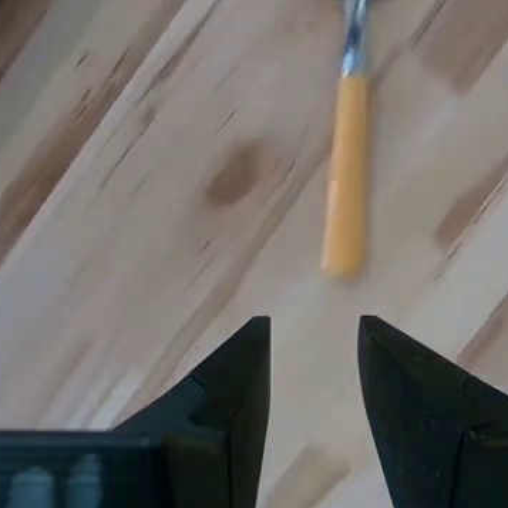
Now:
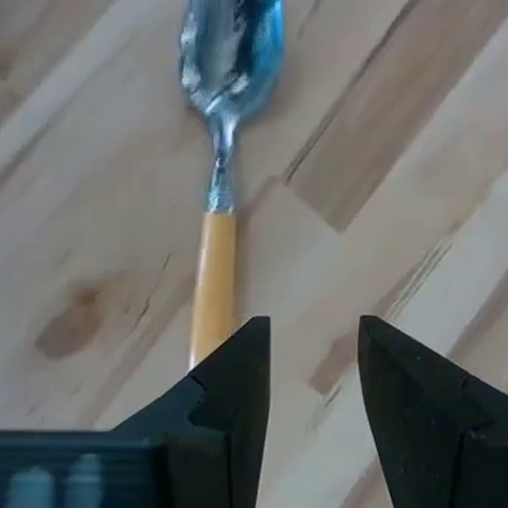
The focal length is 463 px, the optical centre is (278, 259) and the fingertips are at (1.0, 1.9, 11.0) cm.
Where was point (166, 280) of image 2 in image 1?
[309, 139]
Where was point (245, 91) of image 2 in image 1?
out of view
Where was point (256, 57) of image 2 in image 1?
out of view
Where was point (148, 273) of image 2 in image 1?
[294, 134]
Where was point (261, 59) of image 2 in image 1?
out of view
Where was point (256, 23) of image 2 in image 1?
out of view
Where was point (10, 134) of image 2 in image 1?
[183, 20]
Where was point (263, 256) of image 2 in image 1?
[391, 120]
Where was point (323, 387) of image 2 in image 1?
[446, 240]
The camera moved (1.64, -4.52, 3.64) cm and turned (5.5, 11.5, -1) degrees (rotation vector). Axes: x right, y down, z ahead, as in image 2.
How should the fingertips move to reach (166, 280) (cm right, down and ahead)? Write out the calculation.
Match in image 1: (309, 139)
Lens distortion: small
Corrected for the turn = (309, 139) rotated by (-5.5, -11.5, 1) degrees = (218, 185)
Shift in y = 185 - 280 = -95 px
Pixels from centre = 185 - 259 = -74 px
Depth = (focal length * move down - pixels from centre * move ahead) / shift = (463 * (-4.52) - (-74) * 3.64) / (-95) = (-2092.76 - (-269.36)) / (-95) = -1823.4 / (-95) = 19.2 cm
Right of the camera = (x - centre x) * depth / focal length = (166 - 278) * 19.2 / 463 = -4.6 cm
Down from the camera = (y - centre y) * depth / focal length = (280 - 259) * 19.2 / 463 = 0.9 cm
Offset = (right, down, depth) - fingertips = (-4.6, 0.9, 19.2) - (1.0, 1.9, 11.0) = (-5.6, -1.0, 8.2) cm
Between the fingers? no
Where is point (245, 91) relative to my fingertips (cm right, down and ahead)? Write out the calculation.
Match in image 1: out of view, so can't triangulate
Depth by eye ~ 19.0 cm
Right of the camera = (x - centre x) * depth / focal length = (245 - 278) * 19.0 / 463 = -1.4 cm
Down from the camera = (y - centre y) * depth / focal length = (91 - 259) * 19.0 / 463 = -6.9 cm
Offset = (right, down, depth) - fingertips = (-1.4, -6.9, 19.0) - (1.0, 1.9, 11.0) = (-2.4, -8.8, 8.0) cm
Between the fingers? no
